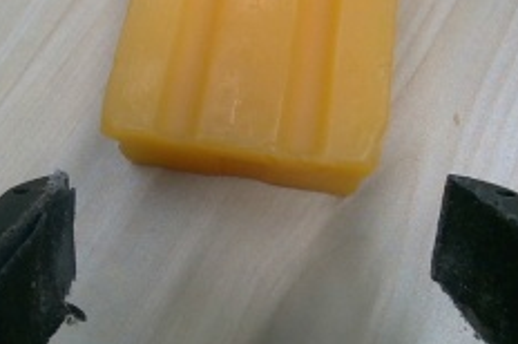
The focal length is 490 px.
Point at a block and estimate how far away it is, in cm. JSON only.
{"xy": [257, 30], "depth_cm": 12.4}
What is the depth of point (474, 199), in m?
0.08
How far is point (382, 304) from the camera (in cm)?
13.3
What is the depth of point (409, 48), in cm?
15.3
